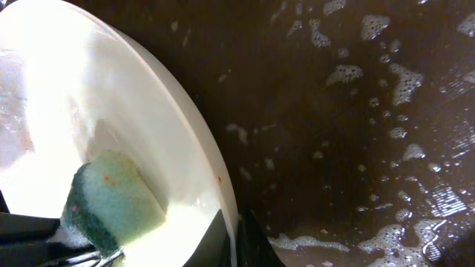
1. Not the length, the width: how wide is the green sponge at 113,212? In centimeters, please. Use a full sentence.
To grasp the green sponge at 113,212, the gripper must open about 4.2 cm.
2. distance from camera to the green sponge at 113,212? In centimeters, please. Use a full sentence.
The green sponge at 113,212 sits 10.1 cm from the camera.
